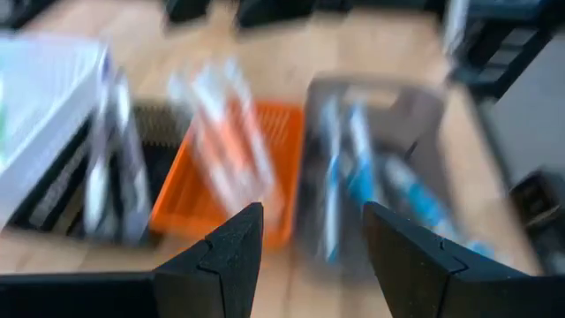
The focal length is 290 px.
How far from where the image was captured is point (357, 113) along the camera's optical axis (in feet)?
1.019

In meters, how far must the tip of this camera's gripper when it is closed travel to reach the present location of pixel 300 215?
0.182

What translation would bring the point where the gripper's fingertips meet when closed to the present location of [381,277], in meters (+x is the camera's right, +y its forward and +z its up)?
(0.020, -0.020, -0.018)

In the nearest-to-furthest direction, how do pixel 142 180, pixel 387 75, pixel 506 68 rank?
1. pixel 142 180
2. pixel 387 75
3. pixel 506 68

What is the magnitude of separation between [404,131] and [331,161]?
0.348ft

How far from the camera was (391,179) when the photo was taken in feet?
0.924

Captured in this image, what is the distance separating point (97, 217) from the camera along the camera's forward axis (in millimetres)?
263

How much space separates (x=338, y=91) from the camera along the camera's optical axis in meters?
0.306

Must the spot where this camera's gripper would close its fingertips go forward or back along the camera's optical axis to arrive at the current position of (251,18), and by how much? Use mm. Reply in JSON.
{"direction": "forward", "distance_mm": 81}

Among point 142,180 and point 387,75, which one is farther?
point 387,75

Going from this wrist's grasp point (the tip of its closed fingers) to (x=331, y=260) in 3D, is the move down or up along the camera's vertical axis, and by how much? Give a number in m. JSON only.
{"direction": "down", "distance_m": 0.070}

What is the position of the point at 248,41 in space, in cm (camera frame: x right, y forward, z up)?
(-6.1, 48.0, 20.3)

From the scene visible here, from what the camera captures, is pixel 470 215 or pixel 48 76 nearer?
pixel 470 215

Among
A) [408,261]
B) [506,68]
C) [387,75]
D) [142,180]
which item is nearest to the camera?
[408,261]

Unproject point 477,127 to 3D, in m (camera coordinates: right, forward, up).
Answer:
(0.255, 0.375, 0.045)

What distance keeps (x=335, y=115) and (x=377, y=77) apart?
0.171 meters

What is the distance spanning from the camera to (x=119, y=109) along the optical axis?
285 millimetres

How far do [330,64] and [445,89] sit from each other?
17.5cm

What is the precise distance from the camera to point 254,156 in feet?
0.896

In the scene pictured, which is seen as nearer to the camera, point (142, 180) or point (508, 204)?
point (142, 180)

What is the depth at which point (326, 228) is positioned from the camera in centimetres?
26.3

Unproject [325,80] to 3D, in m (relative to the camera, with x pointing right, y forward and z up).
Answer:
(0.042, 0.296, 0.084)

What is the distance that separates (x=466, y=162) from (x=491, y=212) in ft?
0.218

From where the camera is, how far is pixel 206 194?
295 mm

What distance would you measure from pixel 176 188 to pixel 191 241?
0.056 m

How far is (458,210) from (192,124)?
28.9cm

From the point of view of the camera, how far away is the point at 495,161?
342 millimetres
